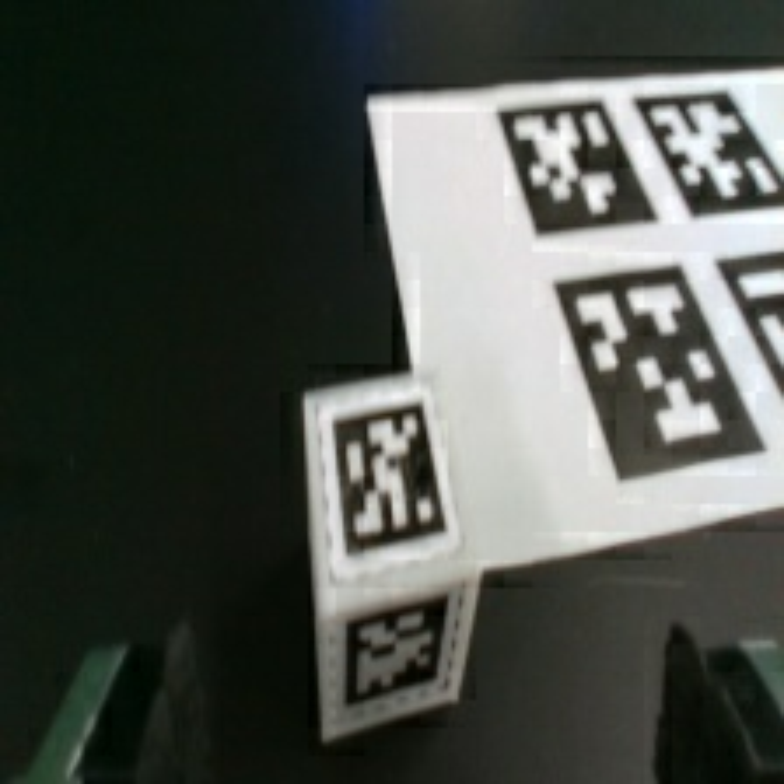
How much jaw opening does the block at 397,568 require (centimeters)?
3.0
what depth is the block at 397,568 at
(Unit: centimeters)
10.2
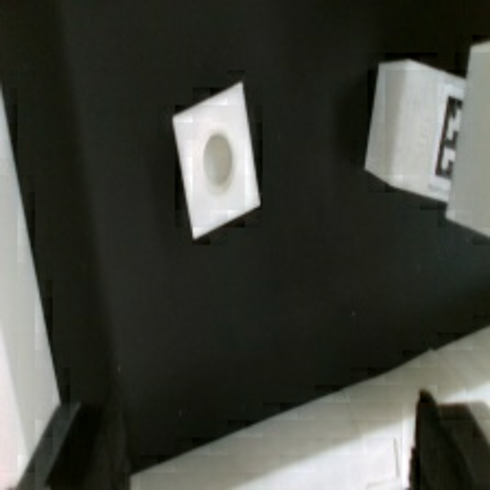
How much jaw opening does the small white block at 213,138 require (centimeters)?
3.0
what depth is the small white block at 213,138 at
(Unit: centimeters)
15.7
